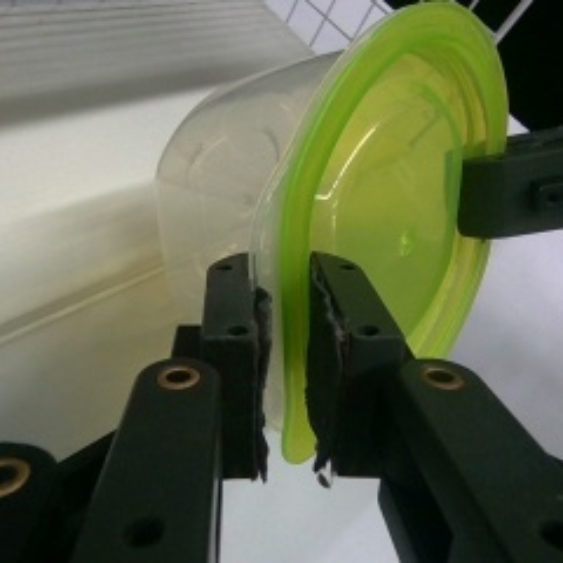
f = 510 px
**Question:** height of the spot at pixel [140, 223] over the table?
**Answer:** It's 0.0 inches up.

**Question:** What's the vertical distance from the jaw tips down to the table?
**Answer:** The drop is 2.8 inches.

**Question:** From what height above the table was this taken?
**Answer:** It's 6.2 inches up.

